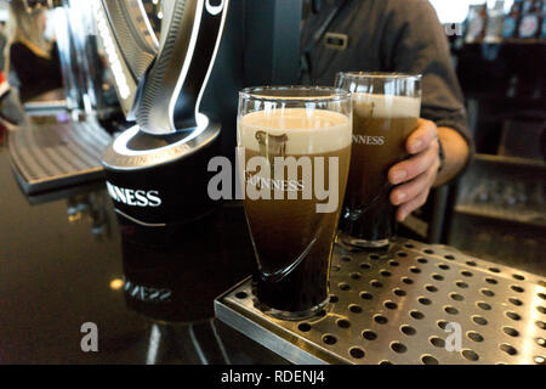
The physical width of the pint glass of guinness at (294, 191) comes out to 7.2 centimeters.
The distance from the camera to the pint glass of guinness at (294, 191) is 37.9 centimeters.
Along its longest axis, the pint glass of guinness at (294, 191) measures 16.3 centimeters.
